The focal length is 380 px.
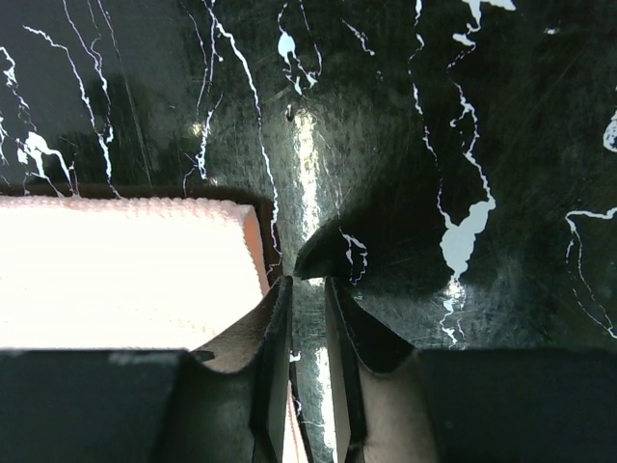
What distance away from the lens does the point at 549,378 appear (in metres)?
0.032

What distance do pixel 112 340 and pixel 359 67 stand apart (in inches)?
7.66

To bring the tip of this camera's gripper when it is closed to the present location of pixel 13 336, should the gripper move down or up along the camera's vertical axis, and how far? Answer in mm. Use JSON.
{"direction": "down", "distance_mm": 47}

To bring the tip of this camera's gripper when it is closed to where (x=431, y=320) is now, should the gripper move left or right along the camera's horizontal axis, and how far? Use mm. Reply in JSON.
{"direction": "right", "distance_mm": 47}

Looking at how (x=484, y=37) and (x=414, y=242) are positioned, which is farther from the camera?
(x=414, y=242)

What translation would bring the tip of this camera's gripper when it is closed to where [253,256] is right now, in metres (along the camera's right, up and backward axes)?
(-0.022, 0.011, -0.002)

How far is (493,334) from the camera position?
0.137m

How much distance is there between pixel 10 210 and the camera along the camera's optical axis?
0.603ft

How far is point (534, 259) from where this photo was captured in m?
0.121

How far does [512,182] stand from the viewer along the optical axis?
0.114 meters

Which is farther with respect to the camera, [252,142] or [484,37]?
[252,142]

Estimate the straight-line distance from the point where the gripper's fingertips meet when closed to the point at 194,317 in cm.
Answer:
6.5

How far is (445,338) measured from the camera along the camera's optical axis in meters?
0.145

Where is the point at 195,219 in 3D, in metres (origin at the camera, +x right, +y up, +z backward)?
(-0.047, 0.007, -0.151)

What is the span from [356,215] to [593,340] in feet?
0.297

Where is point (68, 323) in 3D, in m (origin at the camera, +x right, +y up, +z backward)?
(-0.143, -0.052, -0.220)

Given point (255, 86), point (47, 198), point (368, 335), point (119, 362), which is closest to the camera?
point (119, 362)

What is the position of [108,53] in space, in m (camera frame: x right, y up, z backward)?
(-0.077, 0.069, -0.141)

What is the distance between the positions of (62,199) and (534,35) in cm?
19.8

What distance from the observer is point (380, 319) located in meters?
0.152

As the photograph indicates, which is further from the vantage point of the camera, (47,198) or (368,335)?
(47,198)

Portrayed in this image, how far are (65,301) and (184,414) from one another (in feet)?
0.717

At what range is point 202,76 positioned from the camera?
0.132m

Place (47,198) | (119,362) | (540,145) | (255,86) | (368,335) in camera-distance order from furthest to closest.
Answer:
(47,198)
(255,86)
(540,145)
(368,335)
(119,362)

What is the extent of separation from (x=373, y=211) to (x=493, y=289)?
4.9 cm

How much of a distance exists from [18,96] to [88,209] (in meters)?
0.057

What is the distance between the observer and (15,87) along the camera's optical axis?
0.163m
